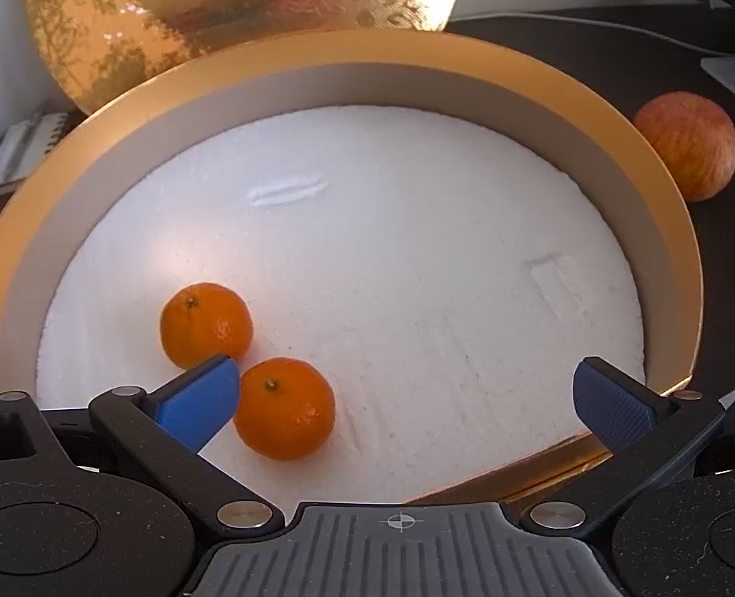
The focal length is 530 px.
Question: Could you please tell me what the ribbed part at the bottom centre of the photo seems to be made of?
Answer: It seems to be made of dark grey plastic.

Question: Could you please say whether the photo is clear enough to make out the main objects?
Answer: Yes, the photo is reasonably clear and the main objects are easy to make out.

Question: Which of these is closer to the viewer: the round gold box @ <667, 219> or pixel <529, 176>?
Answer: The round gold box @ <667, 219>

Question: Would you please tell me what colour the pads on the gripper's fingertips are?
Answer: The pads on the gripper's fingertips are blue.

